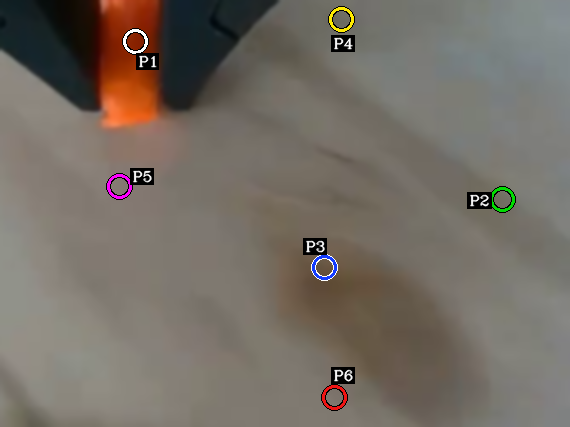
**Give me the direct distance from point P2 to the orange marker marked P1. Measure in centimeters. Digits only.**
6

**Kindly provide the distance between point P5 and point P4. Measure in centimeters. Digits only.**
5

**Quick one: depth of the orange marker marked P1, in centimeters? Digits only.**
9

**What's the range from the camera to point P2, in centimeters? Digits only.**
9

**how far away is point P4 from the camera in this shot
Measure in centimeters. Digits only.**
10

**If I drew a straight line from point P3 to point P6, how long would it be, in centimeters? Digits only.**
2

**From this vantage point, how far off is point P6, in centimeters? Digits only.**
8

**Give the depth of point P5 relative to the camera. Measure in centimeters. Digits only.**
9

